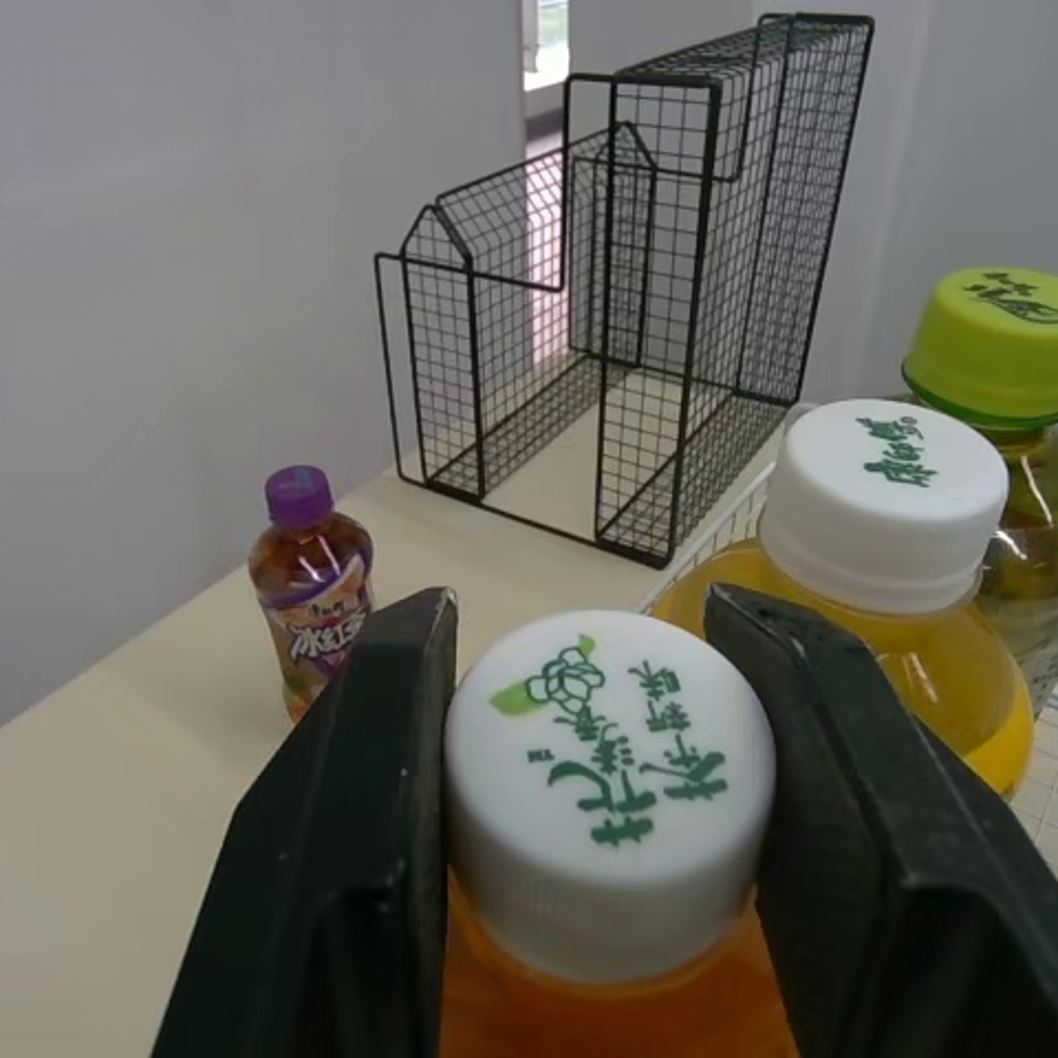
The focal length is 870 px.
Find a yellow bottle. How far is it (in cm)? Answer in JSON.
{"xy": [884, 501], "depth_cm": 10.2}
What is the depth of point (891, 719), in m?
0.069
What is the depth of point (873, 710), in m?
0.069
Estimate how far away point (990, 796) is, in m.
0.063
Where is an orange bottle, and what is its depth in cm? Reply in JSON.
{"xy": [609, 750], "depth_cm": 7.5}
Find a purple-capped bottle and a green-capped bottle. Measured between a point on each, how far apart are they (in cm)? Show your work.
Purple-capped bottle: at (311, 563), depth: about 40.5 cm
Green-capped bottle: at (1006, 351), depth: about 14.7 cm
Gap across the image: about 18.3 cm
Depth gap = 40.5 - 14.7 = 25.8 cm
Straight-line distance = sqrt(gap across the image^2 + depth gap^2) = sqrt(18.3^2 + 25.8^2) = 31.6 cm
